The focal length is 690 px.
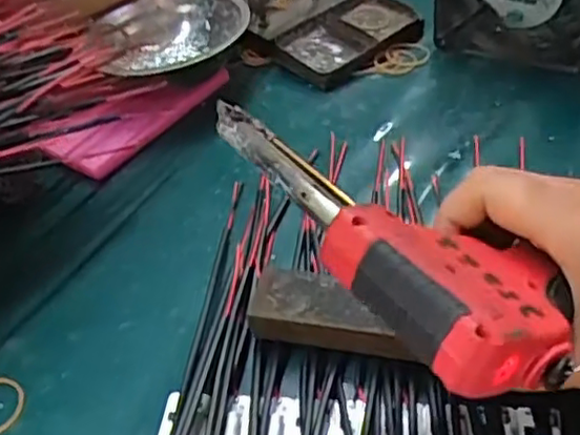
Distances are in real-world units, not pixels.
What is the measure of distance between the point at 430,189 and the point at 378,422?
0.158 meters

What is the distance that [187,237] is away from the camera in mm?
417

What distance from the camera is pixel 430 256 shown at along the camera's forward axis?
25.7cm

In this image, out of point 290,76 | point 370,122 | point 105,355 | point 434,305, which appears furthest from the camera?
point 290,76

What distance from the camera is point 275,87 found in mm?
524

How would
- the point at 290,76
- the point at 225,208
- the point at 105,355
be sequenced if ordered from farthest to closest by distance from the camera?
the point at 290,76
the point at 225,208
the point at 105,355

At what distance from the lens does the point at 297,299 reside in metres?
0.336

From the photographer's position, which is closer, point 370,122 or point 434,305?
point 434,305

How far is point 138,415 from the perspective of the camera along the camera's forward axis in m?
0.326

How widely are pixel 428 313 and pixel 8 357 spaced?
0.230 m

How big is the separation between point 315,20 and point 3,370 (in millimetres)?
352

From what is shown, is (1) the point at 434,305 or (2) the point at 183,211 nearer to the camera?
(1) the point at 434,305

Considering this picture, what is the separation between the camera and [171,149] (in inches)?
18.98

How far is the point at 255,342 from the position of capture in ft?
1.129

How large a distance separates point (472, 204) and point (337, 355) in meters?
0.102

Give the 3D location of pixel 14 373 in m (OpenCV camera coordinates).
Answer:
(-0.139, 0.078, 0.352)

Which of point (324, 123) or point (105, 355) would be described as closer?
point (105, 355)

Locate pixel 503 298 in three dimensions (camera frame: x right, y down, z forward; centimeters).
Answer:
(7.6, 2.9, 24.7)

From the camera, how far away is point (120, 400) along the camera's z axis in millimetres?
334

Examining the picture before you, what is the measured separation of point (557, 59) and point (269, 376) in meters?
0.315

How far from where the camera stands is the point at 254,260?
0.380m

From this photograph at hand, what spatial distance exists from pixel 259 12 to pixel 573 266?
38.1 centimetres

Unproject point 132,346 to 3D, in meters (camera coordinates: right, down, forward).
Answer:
(-0.081, 0.066, 0.360)
